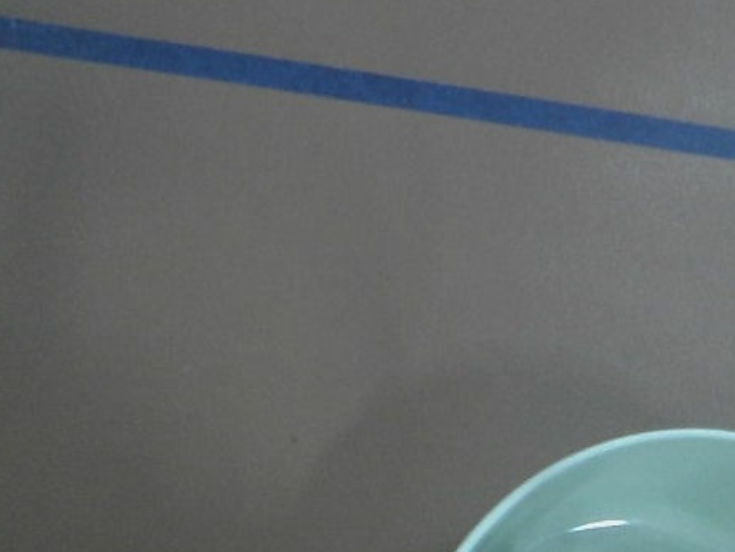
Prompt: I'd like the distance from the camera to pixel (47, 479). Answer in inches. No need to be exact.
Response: About 7 inches from the camera.

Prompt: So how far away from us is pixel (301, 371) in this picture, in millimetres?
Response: I'd say 198 millimetres.

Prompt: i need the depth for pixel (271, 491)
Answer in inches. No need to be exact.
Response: I'd estimate 7 inches.

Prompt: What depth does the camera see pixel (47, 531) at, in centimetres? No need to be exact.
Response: About 18 centimetres.

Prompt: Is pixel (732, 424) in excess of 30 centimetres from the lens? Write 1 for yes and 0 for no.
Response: 0

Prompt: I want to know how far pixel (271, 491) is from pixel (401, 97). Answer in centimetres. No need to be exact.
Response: Approximately 12 centimetres.

